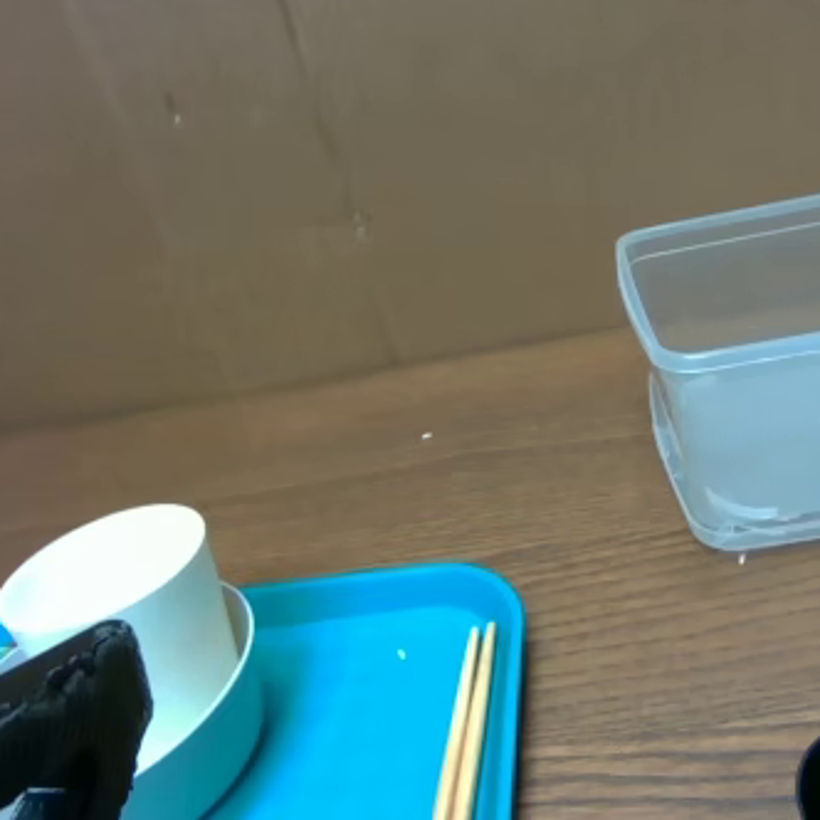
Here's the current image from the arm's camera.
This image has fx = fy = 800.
The gripper tips — how far from the teal tray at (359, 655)? Measure in cm. No need to be exact.
approximately 29 centimetres
What three-part shift, in the hand's frame, reaches the white bowl at (181, 784)? Measure in cm. No need to be exact.
left by 12 centimetres, down by 18 centimetres, forward by 12 centimetres
Along the line the hand is pointing, how far ahead of the fingertips does the white cup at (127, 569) lie? Measure in cm. No need to be exact.
approximately 18 centimetres
Could you tell me how far to the left or right the white cup is from the fingers? Measure in cm. No need to be exact.
left by 16 centimetres
